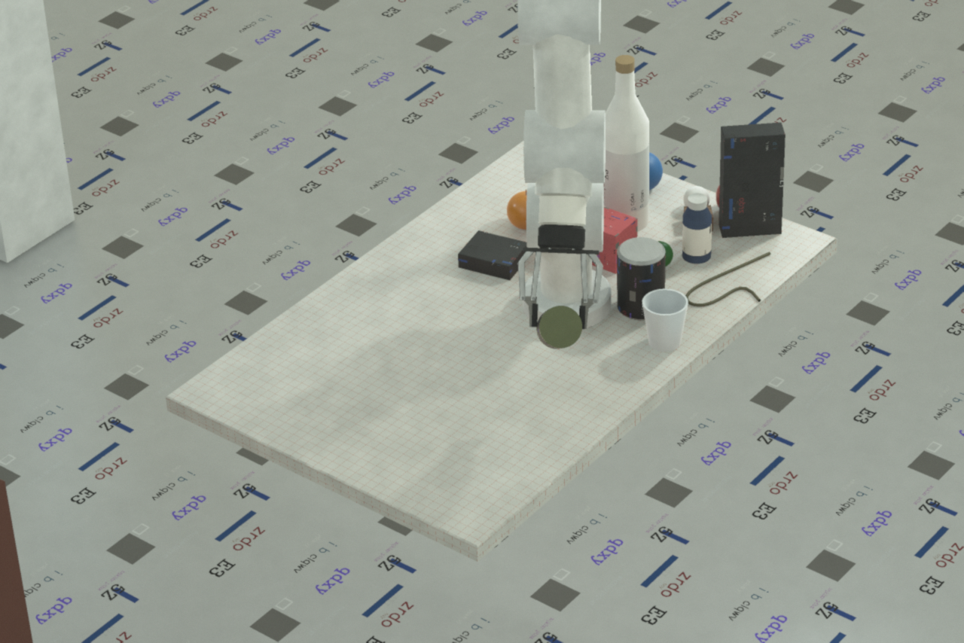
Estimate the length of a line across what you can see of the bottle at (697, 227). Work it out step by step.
Physical size: about 11.7 cm
Endpoints: (697, 193), (697, 263)
Size in pixels = 263 - 193 = 70 px
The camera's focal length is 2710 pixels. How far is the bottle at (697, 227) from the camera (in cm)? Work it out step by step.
Depth = focal length * physical size / size in pixels = 2710 * 11.7 / 70 = 453.0 cm
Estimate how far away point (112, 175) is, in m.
5.92
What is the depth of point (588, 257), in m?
4.12
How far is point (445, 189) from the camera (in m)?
5.83
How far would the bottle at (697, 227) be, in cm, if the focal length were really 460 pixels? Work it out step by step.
Depth = focal length * physical size / size in pixels = 460 * 11.7 / 70 = 76.9 cm
